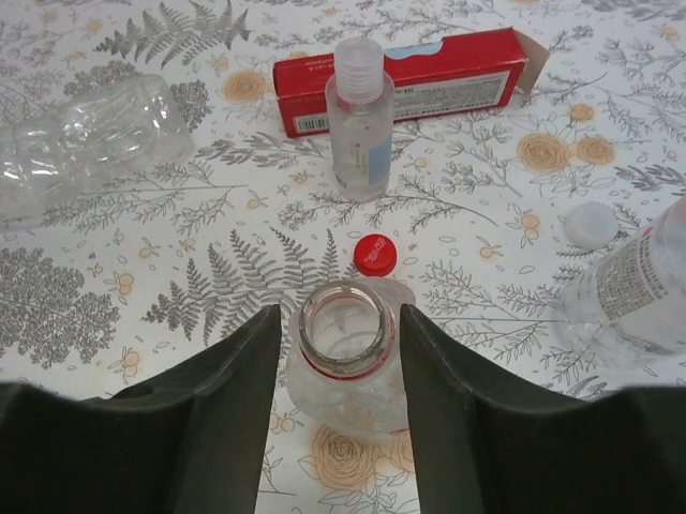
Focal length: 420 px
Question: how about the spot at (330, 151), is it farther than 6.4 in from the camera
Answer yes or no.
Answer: yes

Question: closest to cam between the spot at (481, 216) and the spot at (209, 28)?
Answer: the spot at (481, 216)

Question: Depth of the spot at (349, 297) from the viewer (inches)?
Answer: ~5.8 in

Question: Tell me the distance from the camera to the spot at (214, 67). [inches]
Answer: ~15.4 in

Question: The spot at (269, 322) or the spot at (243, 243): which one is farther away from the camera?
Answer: the spot at (243, 243)

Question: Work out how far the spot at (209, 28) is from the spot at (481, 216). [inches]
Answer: ~12.9 in

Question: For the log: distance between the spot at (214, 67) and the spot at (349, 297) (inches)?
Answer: ~13.2 in

